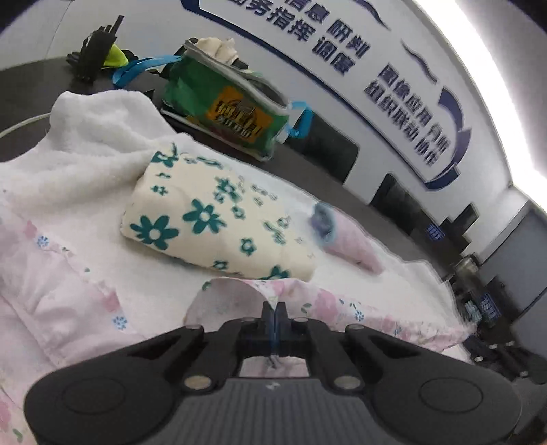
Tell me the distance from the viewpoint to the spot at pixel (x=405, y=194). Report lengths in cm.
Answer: Around 165.5 centimetres
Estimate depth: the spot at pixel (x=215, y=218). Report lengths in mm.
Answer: Around 202 millimetres
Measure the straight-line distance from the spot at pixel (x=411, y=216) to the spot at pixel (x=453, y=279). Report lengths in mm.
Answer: Around 1070 millimetres
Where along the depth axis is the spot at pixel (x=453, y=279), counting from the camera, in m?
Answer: Around 0.781 metres
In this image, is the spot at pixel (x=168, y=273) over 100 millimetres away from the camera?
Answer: Yep
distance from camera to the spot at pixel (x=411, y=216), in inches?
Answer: Around 67.9 inches
